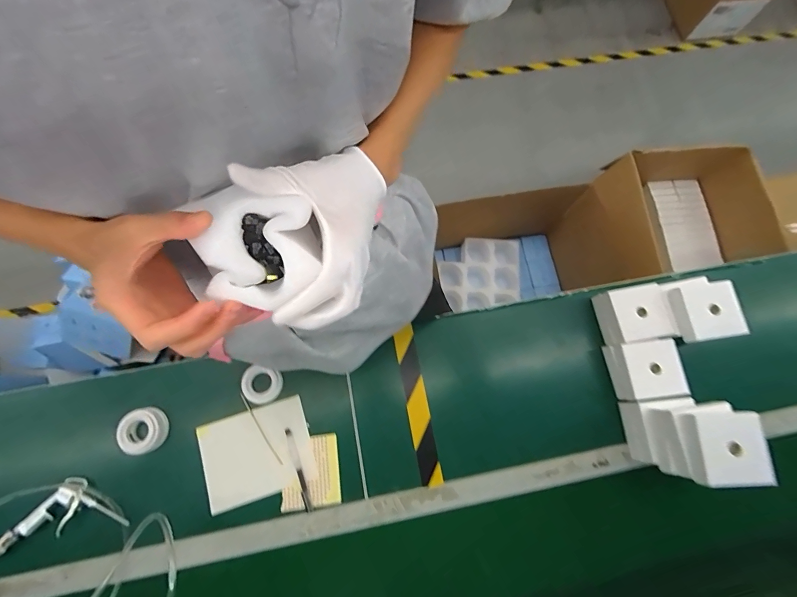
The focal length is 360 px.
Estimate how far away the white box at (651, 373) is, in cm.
67.6
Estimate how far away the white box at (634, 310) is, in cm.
70.1
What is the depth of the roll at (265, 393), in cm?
67.6
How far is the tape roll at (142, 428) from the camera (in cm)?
63.7
